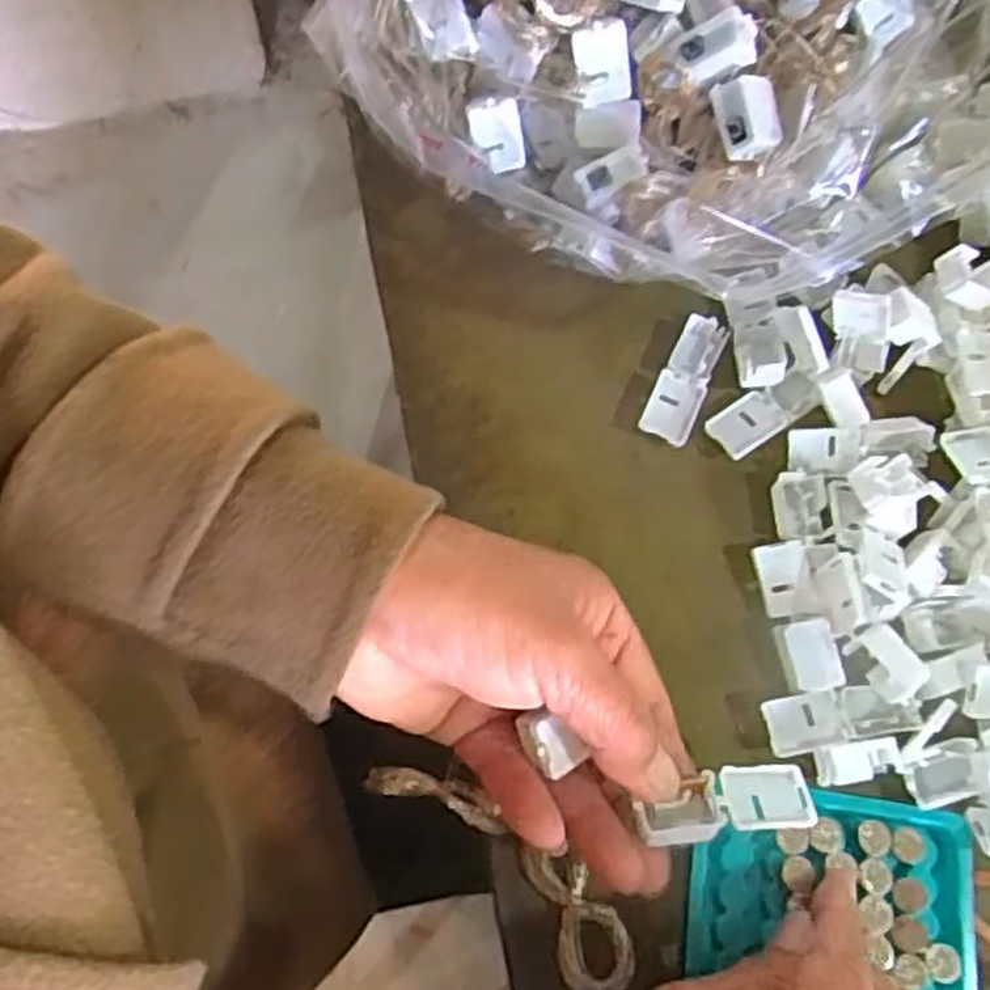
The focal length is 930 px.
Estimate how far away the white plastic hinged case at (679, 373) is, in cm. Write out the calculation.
Edges: (713, 316), (661, 439)
Real span ≈ 5.2 cm
Apparent span = √((713 - 661)² + (439 - 316)²) = 134 px
Depth = focal length × real span / apparent span = 930 × 5.2 / 134 = 36.1 cm
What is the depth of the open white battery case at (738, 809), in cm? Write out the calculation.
Edges: (633, 816), (809, 791)
Real span ≈ 5.4 cm
Apparent span = √((809 - 633)² + (816 - 791)²) = 178 px
Depth = focal length × real span / apparent span = 930 × 5.4 / 178 = 28.2 cm
